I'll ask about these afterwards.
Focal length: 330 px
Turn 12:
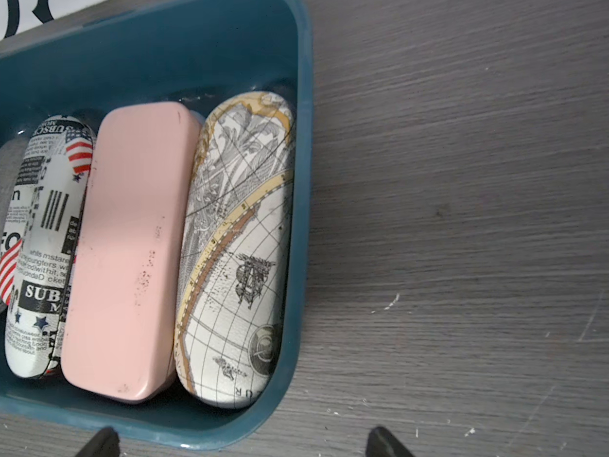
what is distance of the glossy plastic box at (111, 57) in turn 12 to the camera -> about 24.0 centimetres
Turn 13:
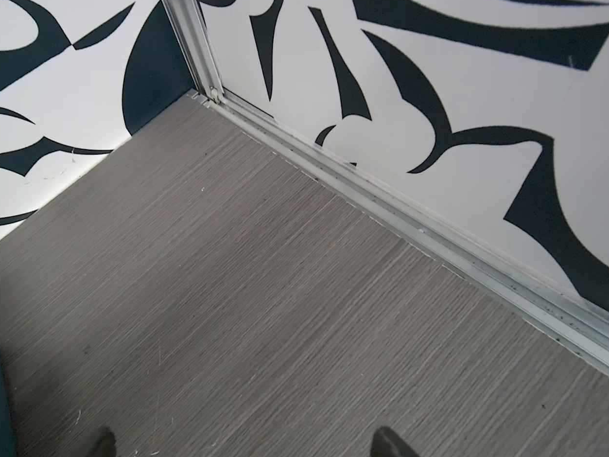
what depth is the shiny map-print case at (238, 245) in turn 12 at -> about 15.8 centimetres
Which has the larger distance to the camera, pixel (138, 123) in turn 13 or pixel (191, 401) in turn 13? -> pixel (138, 123) in turn 13
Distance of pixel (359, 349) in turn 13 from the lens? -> about 27.6 centimetres
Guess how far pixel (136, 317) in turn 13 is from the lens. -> about 31.6 centimetres
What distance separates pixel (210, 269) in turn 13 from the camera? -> about 33.9 centimetres
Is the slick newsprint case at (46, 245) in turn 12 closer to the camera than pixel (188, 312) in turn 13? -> yes
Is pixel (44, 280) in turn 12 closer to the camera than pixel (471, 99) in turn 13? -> yes
